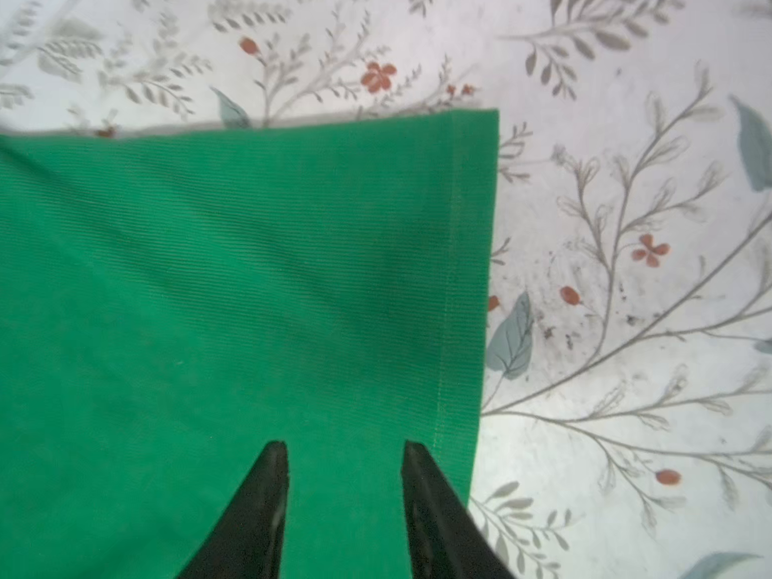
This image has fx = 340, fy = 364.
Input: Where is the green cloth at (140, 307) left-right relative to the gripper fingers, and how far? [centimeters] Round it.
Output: The lateral shift required before the jaws line up with the green cloth at (140, 307) is 9 cm to the left.
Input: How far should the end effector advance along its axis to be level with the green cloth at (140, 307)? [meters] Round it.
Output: The axial distance from the jaws to the green cloth at (140, 307) is 0.07 m.
